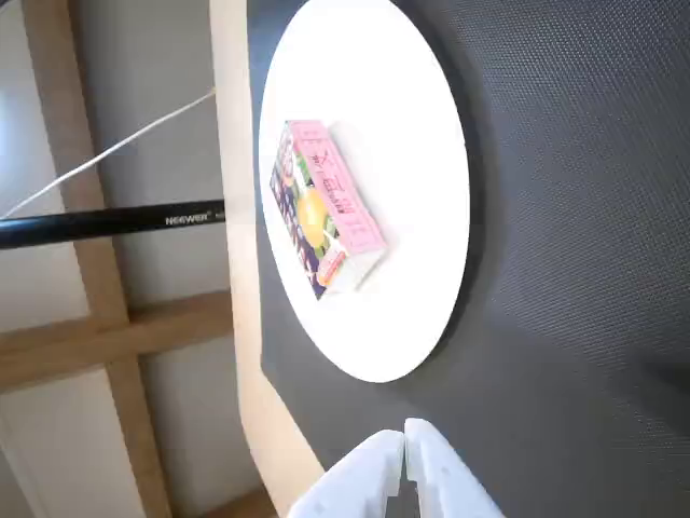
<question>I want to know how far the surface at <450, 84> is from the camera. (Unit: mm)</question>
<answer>Roughly 120 mm.</answer>
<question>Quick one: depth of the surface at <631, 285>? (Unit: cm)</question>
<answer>Roughly 9.4 cm.</answer>
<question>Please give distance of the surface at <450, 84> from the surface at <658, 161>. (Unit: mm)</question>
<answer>Roughly 61 mm.</answer>
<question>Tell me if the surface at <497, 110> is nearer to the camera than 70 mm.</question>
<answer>No.</answer>
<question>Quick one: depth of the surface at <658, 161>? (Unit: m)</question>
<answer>Roughly 0.084 m.</answer>
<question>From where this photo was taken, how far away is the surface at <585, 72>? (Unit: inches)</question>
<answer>Roughly 3.6 in.</answer>
